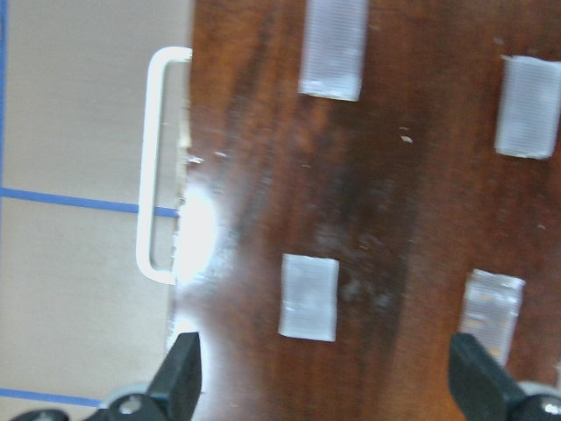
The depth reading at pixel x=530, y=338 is 26.6 centimeters.
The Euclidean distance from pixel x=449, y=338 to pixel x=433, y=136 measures 13.0 centimeters.
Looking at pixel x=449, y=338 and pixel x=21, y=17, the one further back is pixel x=21, y=17.
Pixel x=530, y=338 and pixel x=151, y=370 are 39.7 centimeters apart.
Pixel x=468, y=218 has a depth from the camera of 25.5 centimeters.
